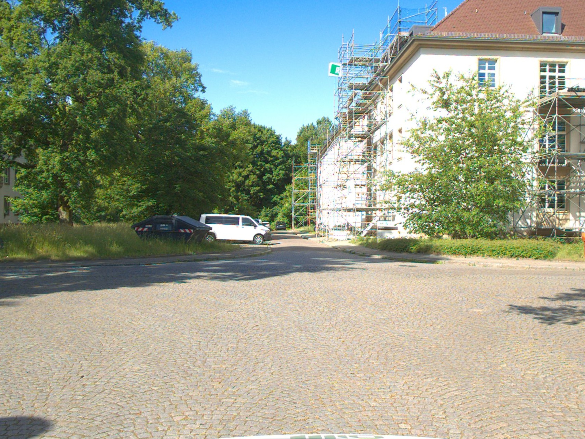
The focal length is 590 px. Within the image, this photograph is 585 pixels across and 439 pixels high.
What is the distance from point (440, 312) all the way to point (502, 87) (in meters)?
29.2

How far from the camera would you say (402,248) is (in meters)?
29.7

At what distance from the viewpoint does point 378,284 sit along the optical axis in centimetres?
1521

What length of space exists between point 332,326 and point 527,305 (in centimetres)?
495

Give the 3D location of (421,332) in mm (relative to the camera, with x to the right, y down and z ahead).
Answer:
(1833, 1537, 8384)

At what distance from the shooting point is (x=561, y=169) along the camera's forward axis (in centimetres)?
3605

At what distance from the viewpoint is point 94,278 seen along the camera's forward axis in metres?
16.0

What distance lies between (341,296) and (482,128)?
743 inches

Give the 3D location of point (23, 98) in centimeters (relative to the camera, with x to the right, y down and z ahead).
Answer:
(-1784, -762, 3950)

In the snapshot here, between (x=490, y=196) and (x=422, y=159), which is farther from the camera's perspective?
(x=422, y=159)

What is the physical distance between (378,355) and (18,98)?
38.6 metres

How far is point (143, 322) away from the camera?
906 cm

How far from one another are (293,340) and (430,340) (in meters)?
1.83

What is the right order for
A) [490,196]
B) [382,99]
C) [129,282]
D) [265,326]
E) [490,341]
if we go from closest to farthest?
1. [490,341]
2. [265,326]
3. [129,282]
4. [490,196]
5. [382,99]

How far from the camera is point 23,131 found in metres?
44.7

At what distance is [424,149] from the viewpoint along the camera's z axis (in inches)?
1282

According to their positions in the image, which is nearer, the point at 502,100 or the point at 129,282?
the point at 129,282

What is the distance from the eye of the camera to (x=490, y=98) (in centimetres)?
3016

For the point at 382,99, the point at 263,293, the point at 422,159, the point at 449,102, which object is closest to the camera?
the point at 263,293

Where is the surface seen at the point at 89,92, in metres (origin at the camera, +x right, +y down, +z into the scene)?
(-14.09, -8.42, 41.30)

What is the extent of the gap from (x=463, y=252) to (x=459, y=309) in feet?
53.5

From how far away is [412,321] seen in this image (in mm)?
9304

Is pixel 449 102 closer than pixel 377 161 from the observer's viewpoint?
Yes
